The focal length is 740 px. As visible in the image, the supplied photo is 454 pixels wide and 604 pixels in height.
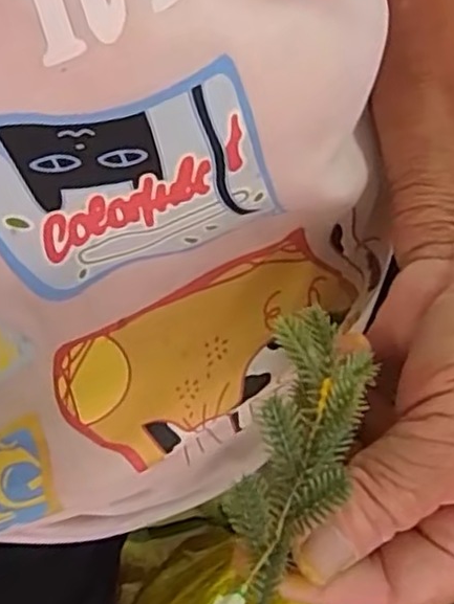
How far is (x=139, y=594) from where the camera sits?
47.4 cm

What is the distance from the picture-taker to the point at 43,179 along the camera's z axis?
0.19 m

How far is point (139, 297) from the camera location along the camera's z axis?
0.25 meters

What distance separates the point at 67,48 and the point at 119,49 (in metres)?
0.01

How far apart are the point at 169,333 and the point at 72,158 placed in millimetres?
88

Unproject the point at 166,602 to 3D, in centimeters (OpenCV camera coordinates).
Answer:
(-3.8, 18.8, 45.7)

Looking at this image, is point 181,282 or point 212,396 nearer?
point 181,282

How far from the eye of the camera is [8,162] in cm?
18.5

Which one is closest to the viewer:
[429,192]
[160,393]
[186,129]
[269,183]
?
[186,129]

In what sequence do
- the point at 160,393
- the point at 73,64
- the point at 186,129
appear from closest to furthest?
the point at 73,64 < the point at 186,129 < the point at 160,393

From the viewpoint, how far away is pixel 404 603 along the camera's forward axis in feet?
0.67

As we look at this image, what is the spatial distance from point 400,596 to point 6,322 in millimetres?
139

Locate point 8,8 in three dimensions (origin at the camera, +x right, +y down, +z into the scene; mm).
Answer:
(-43, -57, 146)

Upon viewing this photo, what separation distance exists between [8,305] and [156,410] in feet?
0.25

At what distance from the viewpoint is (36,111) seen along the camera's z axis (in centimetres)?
17.1

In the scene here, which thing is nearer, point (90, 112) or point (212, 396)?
point (90, 112)

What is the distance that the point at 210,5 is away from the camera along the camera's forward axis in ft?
0.57

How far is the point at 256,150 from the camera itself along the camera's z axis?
20.2 cm

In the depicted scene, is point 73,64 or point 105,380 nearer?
point 73,64

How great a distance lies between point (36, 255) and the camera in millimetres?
218

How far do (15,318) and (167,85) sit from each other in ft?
0.30

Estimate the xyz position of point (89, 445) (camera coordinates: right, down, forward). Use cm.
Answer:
(-4.9, 5.2, 26.5)

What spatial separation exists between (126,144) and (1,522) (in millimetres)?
166
